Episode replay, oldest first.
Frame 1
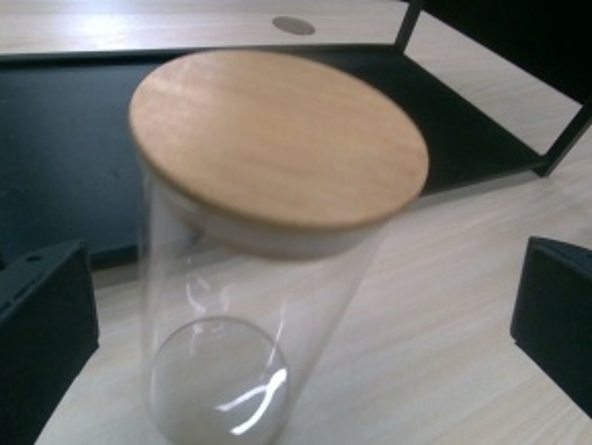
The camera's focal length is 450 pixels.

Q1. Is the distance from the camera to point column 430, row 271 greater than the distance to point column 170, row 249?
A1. yes

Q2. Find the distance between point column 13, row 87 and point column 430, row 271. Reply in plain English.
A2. It's about 0.291m.

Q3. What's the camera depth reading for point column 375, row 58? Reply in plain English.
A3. 0.453m.

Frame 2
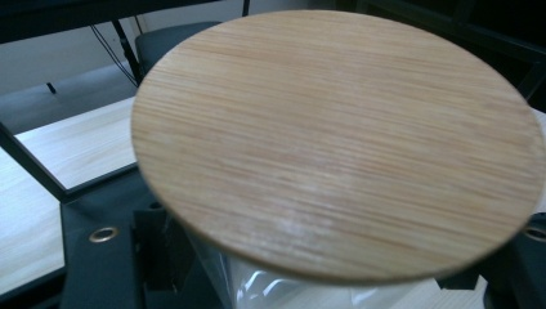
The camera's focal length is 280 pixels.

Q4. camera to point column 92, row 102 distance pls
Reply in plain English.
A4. 1.606m.

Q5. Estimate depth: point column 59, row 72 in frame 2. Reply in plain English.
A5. Close to 1.304m.

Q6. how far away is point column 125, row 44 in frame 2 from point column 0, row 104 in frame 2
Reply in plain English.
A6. approx 1.292m

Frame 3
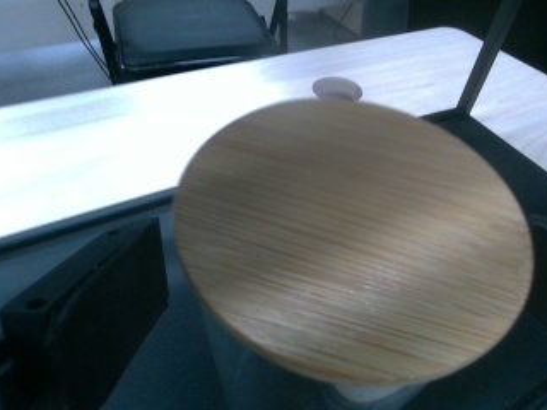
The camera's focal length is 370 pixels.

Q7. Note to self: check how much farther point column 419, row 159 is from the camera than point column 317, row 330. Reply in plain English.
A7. It's 0.026m deeper.

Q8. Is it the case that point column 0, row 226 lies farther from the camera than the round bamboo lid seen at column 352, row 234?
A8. yes

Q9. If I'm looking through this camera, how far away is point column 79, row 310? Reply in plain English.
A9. It's about 0.064m away.

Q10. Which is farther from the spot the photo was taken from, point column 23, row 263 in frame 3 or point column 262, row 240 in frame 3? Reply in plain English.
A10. Point column 23, row 263 in frame 3, by depth.

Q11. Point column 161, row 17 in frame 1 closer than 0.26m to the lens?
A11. no

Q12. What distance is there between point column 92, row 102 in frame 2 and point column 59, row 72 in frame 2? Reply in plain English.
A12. Straight line: 0.316m.

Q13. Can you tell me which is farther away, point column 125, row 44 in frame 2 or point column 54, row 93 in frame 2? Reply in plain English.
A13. The farther one is point column 54, row 93 in frame 2.

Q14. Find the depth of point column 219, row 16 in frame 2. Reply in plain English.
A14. About 1.490m from the camera.

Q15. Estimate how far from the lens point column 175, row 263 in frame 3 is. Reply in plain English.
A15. 0.208m or so.

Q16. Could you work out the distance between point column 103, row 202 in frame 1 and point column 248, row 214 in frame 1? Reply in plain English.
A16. Around 0.176m, point to point.

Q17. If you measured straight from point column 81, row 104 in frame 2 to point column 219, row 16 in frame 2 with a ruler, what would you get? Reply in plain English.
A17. Somewhere around 0.939m.

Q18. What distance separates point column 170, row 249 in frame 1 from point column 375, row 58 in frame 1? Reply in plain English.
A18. Best guess: 0.409m.

